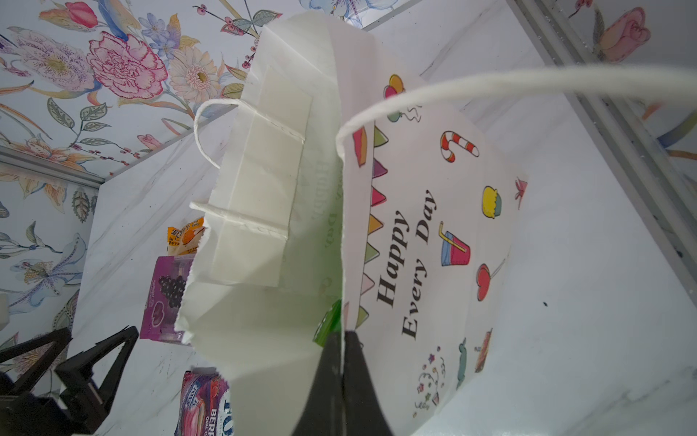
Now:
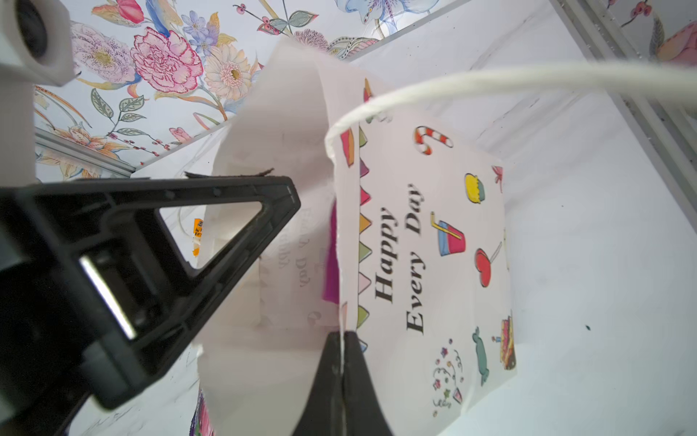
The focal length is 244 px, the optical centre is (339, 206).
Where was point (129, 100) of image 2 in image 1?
[91, 108]
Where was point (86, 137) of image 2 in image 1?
[46, 149]
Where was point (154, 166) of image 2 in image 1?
[124, 176]
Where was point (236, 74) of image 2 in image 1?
[203, 77]
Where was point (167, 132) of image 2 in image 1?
[135, 139]
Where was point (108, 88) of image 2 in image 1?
[66, 97]
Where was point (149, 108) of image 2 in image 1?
[113, 115]
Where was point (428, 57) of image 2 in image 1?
[393, 52]
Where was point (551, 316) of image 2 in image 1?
[514, 296]
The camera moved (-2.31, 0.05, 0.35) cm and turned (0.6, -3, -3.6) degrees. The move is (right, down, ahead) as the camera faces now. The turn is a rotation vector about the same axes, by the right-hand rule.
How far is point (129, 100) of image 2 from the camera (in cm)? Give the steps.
Same point in image 1: (91, 108)
Lens distortion: small
Corrected for the turn = (91, 108) rotated by (-0.6, 3, 3.6) degrees = (123, 101)
Parallax in x = 123 - 129 = -6 px, too small to triangulate
Depth ~ 60.4 cm
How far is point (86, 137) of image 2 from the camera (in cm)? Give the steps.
Same point in image 1: (46, 149)
Lens distortion: small
Corrected for the turn = (46, 149) rotated by (-0.6, 3, 3.6) degrees = (80, 138)
Parallax in x = 80 - 86 = -6 px, too small to triangulate
Depth ~ 68.8 cm
